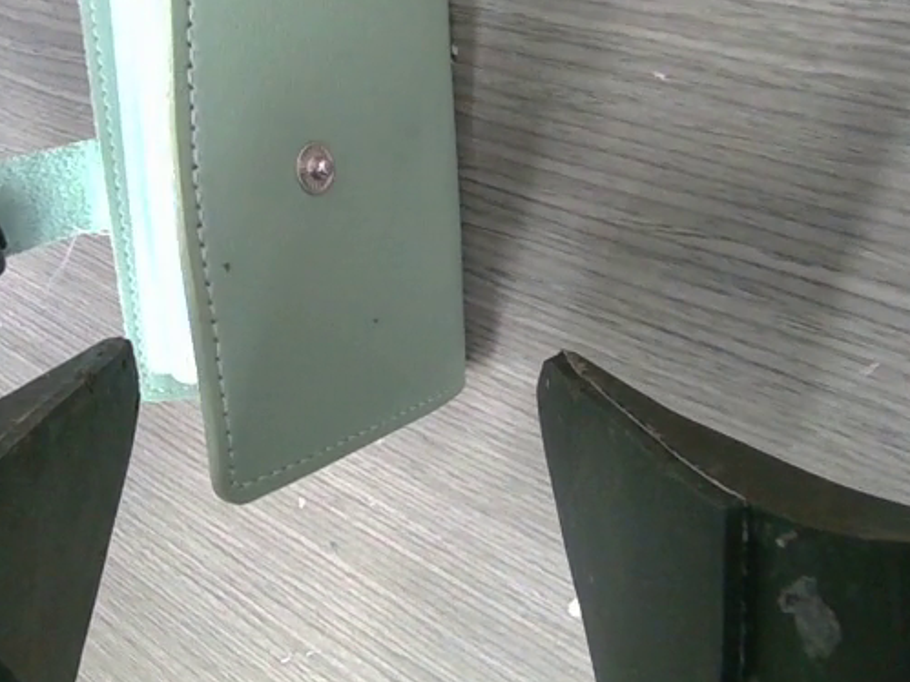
1. If a robot told to pick up whichever of the small metal snap button at (x=312, y=165) or the green strap at (x=39, y=192) is on the right grabbed the wrong one, which did it grab?
the green strap
2. Would the claim 'the green strap at (x=39, y=192) sits to the left of the small metal snap button at (x=312, y=165) from the camera's view' be accurate?
yes
